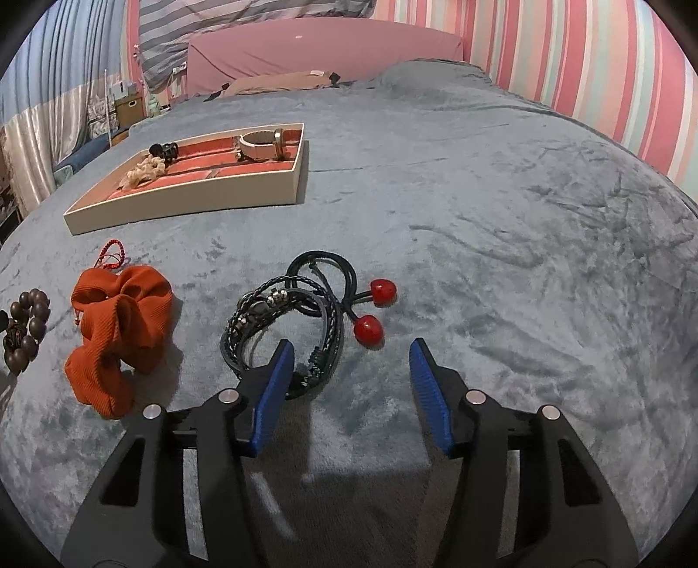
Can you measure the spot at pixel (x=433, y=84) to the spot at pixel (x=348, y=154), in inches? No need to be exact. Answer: My estimate is 30 in.
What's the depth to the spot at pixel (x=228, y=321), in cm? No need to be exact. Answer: The depth is 14 cm.
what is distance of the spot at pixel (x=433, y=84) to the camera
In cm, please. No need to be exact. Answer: About 80 cm.
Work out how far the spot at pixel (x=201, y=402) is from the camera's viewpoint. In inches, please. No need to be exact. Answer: Roughly 4 in.
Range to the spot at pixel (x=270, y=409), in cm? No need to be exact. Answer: Depth: 7 cm.
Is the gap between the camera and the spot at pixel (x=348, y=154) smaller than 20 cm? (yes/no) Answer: No.
